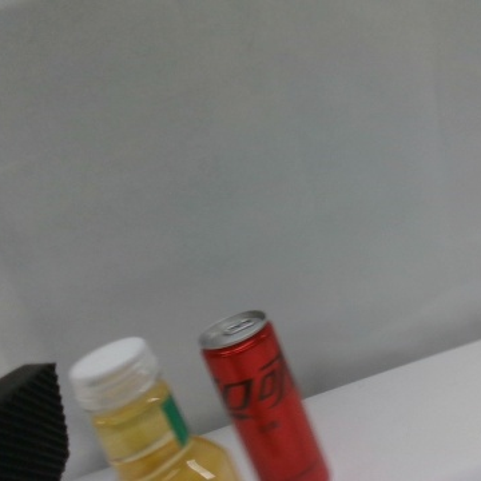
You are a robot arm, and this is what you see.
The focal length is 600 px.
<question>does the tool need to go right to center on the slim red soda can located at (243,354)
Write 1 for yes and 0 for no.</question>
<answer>0</answer>
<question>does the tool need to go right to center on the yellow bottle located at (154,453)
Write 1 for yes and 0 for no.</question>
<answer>0</answer>
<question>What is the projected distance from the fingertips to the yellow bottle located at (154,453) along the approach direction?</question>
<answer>The yellow bottle located at (154,453): 13.9 cm.</answer>
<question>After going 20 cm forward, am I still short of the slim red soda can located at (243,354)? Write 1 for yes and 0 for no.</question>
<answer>1</answer>
